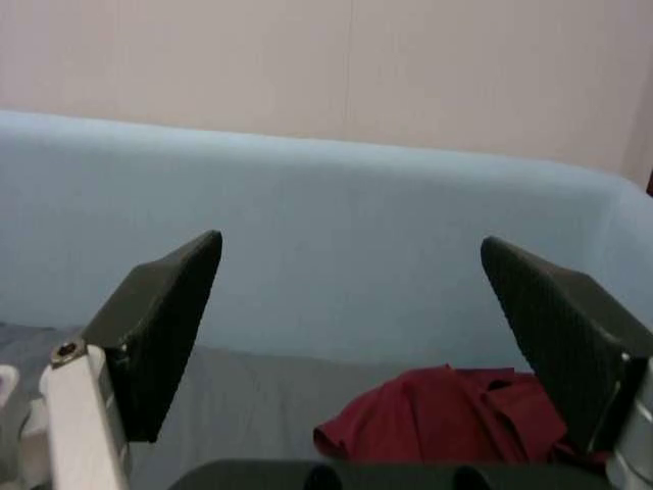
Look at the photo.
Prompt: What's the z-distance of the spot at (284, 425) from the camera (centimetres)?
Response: 55.1

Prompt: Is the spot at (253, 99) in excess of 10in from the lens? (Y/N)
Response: Y

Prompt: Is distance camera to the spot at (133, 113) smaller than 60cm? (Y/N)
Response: N

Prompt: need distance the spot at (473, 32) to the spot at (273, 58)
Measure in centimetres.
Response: 47.3

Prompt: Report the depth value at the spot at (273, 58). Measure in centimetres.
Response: 78.4

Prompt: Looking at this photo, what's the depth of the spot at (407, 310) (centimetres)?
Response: 75.1

